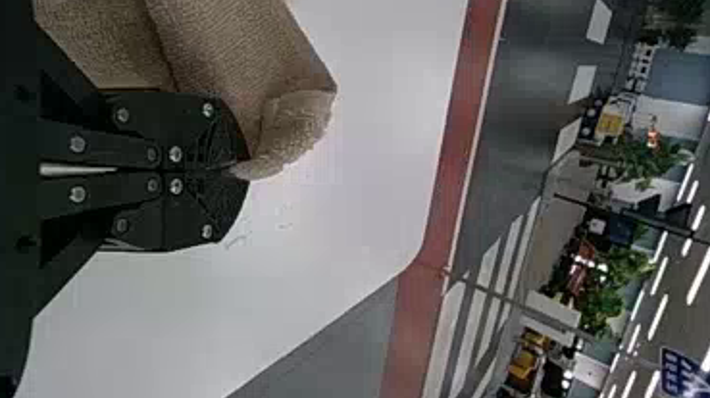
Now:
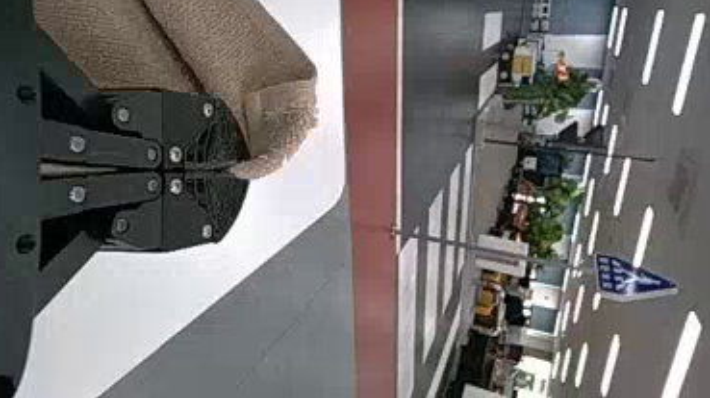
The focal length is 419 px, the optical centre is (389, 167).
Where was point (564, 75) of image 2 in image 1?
[653, 142]
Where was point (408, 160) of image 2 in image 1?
[472, 202]
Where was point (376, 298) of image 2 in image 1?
[411, 336]
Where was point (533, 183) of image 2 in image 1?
[597, 248]
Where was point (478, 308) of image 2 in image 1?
[513, 368]
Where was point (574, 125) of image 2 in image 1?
[656, 198]
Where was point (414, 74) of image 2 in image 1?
[495, 116]
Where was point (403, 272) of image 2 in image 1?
[444, 314]
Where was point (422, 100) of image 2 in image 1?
[497, 144]
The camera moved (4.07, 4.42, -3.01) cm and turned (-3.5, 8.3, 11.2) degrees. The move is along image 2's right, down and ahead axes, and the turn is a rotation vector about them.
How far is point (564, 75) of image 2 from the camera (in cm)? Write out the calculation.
Same point in image 1: (653, 142)
Lens distortion: small
Without the rotation = (653, 142) rotated by (3.5, -8.3, -11.2) degrees = (566, 77)
Disparity in x = 566 - 564 = 2 px, too small to triangulate
Depth by eye: about 871.8 cm
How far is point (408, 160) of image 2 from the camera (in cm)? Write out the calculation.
Same point in image 1: (472, 202)
Lens distortion: small
Without the rotation = (472, 202) rotated by (3.5, -8.3, -11.2) degrees = (413, 165)
Disparity in x = 413 - 408 = 5 px, too small to triangulate
Depth by eye: about 368.9 cm
